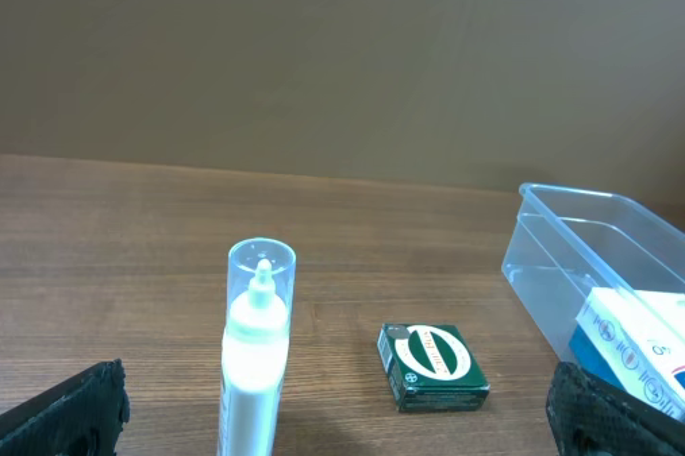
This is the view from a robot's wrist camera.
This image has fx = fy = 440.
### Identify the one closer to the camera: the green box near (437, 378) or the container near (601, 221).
green box

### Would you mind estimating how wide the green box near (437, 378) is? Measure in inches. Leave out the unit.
2.7

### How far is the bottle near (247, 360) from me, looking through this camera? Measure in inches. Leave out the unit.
7.1

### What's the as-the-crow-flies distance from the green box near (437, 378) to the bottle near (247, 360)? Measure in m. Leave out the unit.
0.167

